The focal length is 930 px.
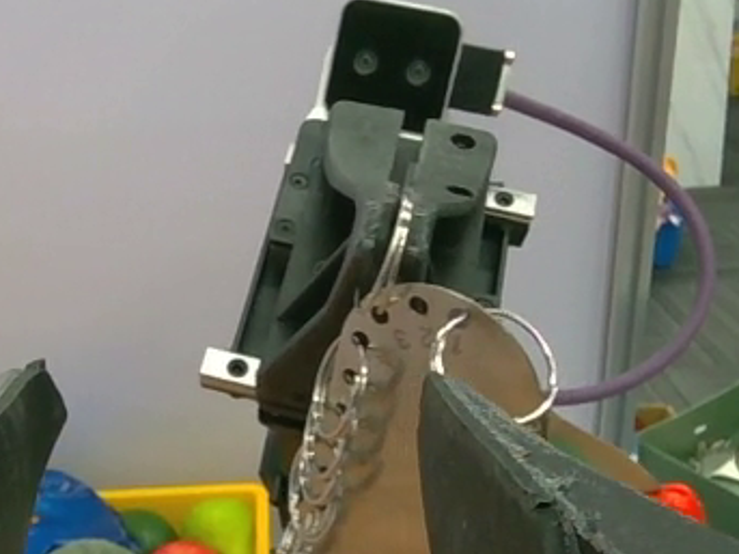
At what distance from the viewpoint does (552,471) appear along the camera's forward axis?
4.32 inches

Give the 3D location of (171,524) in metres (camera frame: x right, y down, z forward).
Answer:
(-0.192, 0.240, 0.882)

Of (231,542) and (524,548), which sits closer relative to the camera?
(524,548)

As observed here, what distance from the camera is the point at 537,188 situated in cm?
84.7

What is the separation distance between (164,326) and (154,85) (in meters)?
0.23

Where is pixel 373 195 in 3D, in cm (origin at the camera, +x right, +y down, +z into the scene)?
(0.0, -2.1, 23.9)

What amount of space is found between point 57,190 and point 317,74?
9.71 inches

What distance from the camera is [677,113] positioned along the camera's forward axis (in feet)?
13.60

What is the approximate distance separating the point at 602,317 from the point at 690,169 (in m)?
3.57

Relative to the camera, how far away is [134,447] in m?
0.90

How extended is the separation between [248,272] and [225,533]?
246 millimetres

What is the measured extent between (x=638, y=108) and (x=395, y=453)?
2.269ft

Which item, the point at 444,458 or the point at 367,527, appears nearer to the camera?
the point at 444,458

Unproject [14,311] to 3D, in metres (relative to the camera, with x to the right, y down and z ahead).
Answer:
(-0.328, 0.032, 0.826)

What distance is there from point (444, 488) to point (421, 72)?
0.21 metres

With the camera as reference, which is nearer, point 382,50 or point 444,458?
point 444,458

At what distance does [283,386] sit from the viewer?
239 mm

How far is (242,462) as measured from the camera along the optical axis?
36.44 inches

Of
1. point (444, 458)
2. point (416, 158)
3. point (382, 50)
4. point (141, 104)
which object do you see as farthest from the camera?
point (141, 104)

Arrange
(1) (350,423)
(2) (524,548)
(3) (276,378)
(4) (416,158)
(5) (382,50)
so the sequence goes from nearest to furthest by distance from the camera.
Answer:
(2) (524,548) → (1) (350,423) → (3) (276,378) → (4) (416,158) → (5) (382,50)

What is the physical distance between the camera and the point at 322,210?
0.915ft

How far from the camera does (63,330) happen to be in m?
0.84

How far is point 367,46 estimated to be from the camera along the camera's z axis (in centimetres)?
31.8
